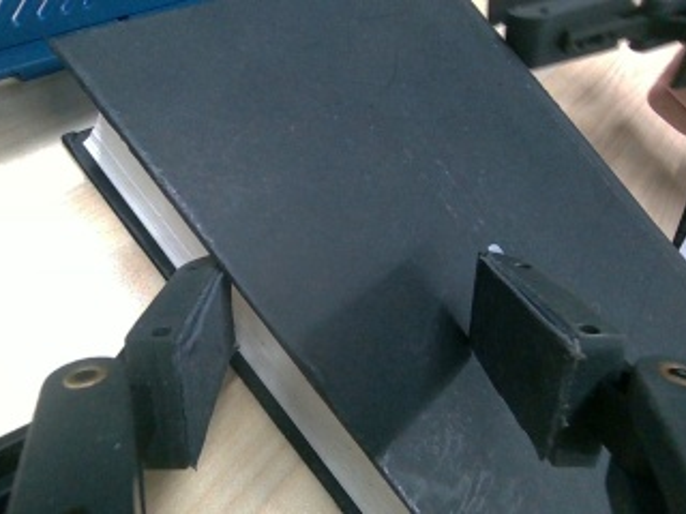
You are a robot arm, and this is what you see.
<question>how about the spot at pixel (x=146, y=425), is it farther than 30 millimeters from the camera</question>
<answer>Yep.</answer>
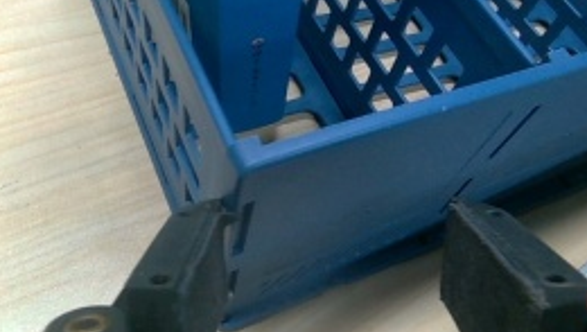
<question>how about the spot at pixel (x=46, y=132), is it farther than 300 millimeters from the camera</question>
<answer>Nope.</answer>
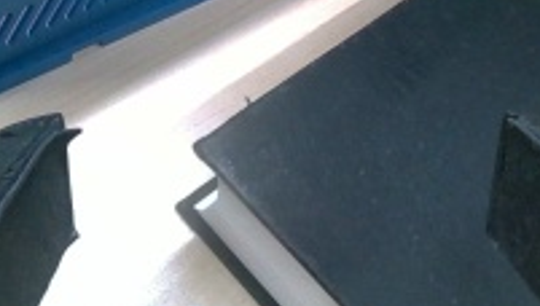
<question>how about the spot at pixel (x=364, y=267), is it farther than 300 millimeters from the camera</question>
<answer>Nope.</answer>
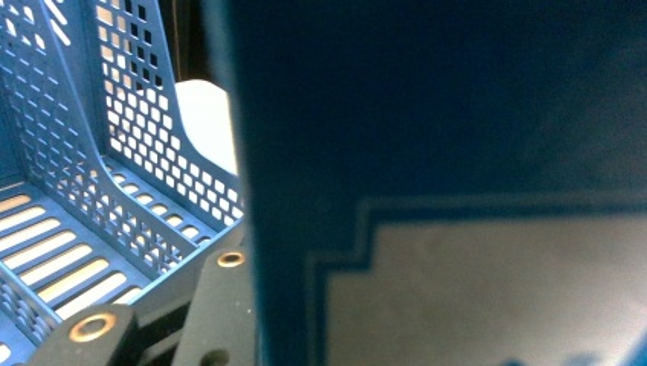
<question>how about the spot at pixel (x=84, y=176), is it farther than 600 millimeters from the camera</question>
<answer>Nope.</answer>
